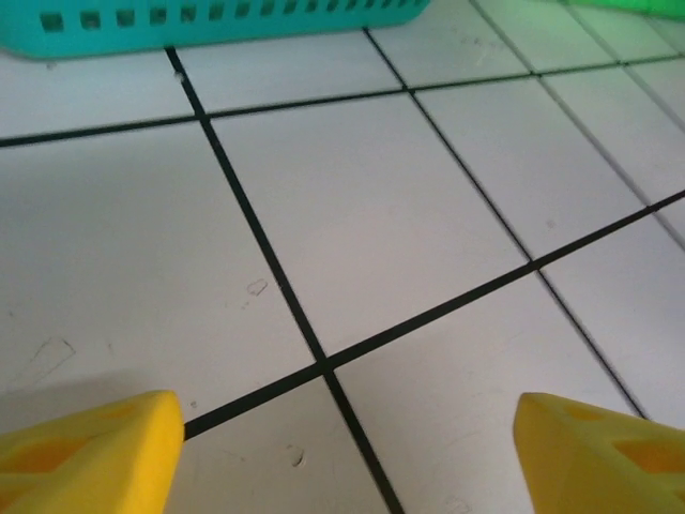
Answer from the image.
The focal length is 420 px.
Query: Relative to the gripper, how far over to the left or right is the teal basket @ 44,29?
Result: 9cm to the left.
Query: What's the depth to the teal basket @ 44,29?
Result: The teal basket @ 44,29 sits about 13cm away.
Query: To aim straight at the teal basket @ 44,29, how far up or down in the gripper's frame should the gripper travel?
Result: The teal basket @ 44,29 is 8cm up.
